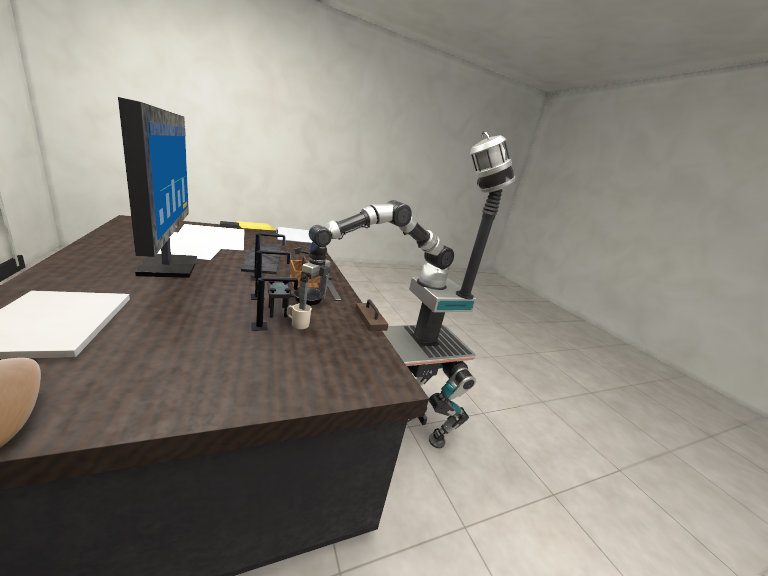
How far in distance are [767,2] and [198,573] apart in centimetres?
455.1

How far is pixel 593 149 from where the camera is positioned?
168.83 inches

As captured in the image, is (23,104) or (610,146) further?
(610,146)

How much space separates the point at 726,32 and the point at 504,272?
12.105 feet

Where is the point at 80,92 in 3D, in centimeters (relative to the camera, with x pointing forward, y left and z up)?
(304.7, 298.0, 191.9)

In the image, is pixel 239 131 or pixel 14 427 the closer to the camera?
pixel 14 427

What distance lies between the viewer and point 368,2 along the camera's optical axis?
127.50 inches

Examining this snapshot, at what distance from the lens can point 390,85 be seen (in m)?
4.043

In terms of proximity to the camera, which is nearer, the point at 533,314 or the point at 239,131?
the point at 239,131

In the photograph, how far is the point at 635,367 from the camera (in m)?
3.289

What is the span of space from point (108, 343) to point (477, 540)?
1.678 metres

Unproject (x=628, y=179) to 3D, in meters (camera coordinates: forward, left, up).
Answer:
(3.887, -3.063, 1.359)

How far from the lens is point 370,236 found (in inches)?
189.04

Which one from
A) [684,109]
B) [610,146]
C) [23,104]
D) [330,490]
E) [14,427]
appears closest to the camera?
[14,427]

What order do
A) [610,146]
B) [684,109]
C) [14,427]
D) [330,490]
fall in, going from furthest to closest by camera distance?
[610,146]
[684,109]
[330,490]
[14,427]

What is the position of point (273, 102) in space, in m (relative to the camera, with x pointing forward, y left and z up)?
(3.655, 1.301, 2.184)

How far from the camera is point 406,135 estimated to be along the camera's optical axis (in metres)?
4.379

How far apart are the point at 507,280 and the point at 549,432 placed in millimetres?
3731

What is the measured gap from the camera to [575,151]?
4.523 metres

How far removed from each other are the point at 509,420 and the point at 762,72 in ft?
13.174

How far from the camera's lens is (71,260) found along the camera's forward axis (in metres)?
1.497

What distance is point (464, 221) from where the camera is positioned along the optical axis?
5.333 meters

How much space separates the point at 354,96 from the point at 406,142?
91.7 centimetres
